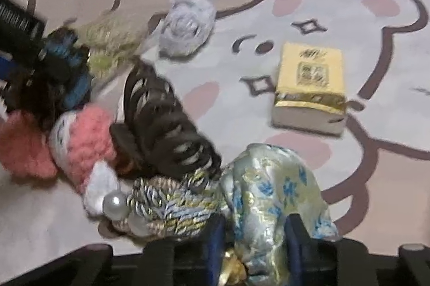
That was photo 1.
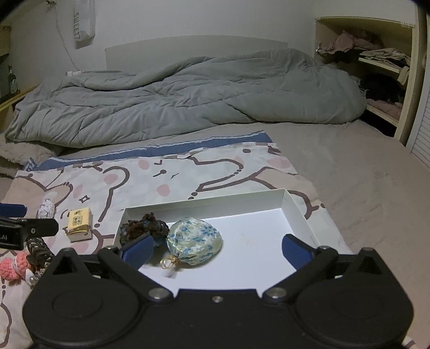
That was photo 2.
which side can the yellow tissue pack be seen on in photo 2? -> left
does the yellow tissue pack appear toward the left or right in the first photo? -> right
